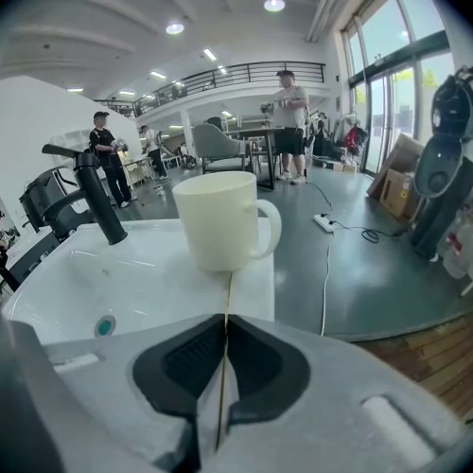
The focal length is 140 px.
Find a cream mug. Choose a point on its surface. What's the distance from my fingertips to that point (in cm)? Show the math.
Where the fingertips would meet: at (218, 310), depth ≈ 10.7 cm
Cream mug: at (220, 218), depth ≈ 11.4 cm
Ahead = object depth - fingertip depth = 11.4 - 10.7 = 0.7 cm
Right of the fingertips ≈ 0.2 cm
Down from the fingertips ≈ -7.3 cm
Straight-line distance = √(ahead² + right² + down²) = √(0.7² + 0.2² + (-7.3)²) = 7.3 cm
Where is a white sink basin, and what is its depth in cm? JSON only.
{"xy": [112, 283], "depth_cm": 22.6}
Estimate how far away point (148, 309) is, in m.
0.192
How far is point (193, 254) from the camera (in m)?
0.152
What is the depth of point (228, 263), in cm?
14.3
